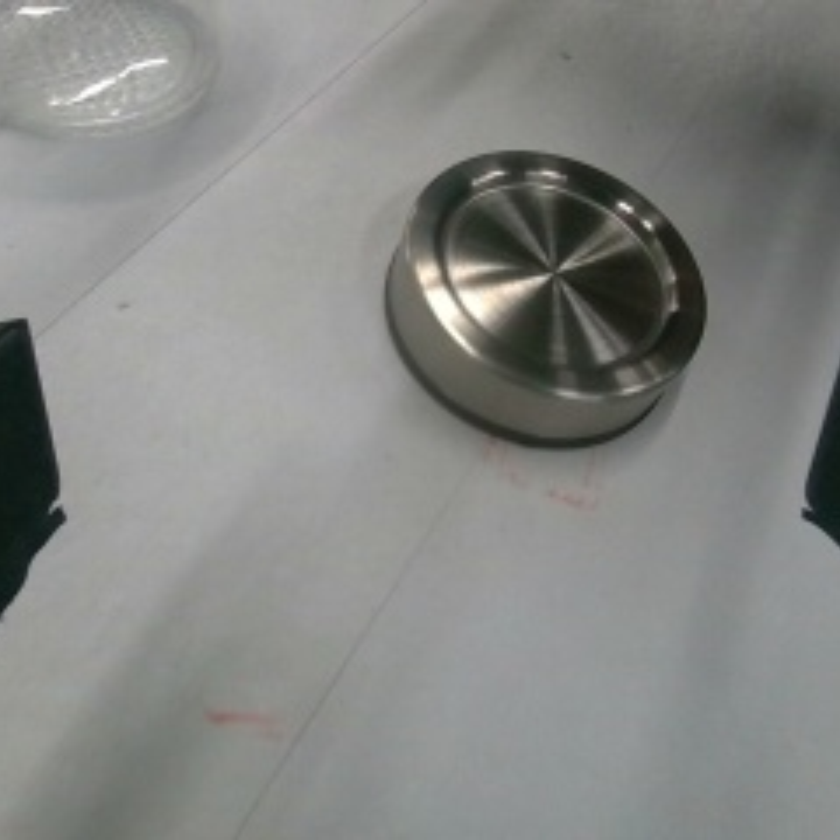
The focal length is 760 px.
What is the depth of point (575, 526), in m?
0.163
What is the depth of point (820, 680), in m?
0.156
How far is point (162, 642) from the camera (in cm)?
13.7
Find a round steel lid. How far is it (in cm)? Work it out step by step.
Location: (540, 288)
Opposite edges: (407, 231), (679, 367)
Apparent size = sqrt((679 - 407)^2 + (367 - 231)^2) = 304 px
Actual size ≈ 6.6 cm
Depth = focal length * actual size / apparent size = 760 * 6.6 / 304 = 16.5 cm
